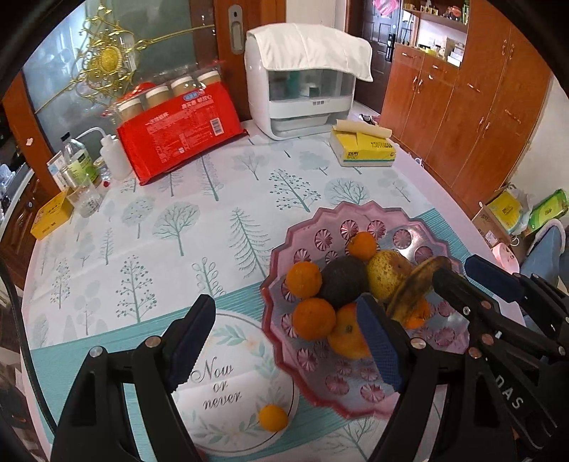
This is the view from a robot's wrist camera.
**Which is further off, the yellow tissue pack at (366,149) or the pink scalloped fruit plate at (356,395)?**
the yellow tissue pack

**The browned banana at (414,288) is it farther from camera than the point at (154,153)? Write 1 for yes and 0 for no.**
0

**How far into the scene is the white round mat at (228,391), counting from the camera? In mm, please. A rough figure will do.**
approximately 216 mm

